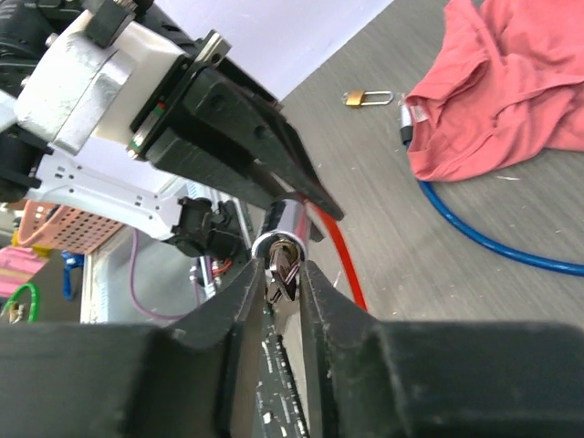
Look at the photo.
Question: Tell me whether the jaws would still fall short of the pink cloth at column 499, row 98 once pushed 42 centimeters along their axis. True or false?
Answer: false

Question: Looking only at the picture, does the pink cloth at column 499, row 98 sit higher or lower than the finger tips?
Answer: higher

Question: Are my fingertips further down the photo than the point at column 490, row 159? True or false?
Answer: true

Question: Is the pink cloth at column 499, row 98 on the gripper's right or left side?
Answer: right

